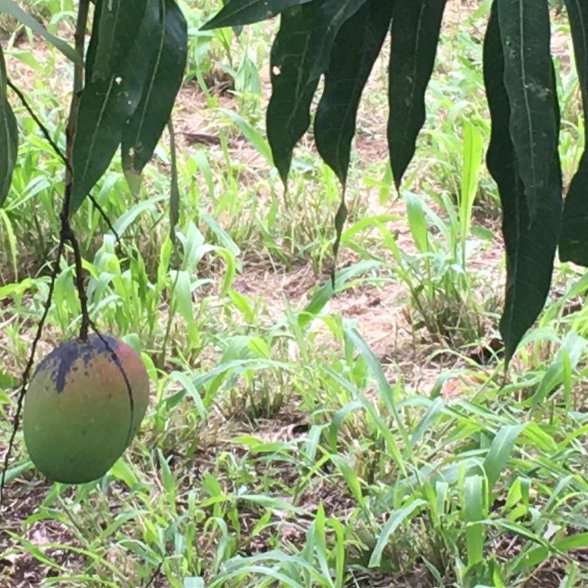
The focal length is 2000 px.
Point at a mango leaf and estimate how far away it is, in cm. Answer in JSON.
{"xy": [515, 203], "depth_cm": 125.8}
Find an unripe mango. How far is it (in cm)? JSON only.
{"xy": [84, 407], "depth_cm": 138.0}
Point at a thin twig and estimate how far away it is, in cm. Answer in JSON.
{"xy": [29, 367], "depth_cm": 144.6}
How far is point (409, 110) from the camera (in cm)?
130.1
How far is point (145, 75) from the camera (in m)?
1.223
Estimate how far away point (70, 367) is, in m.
1.382
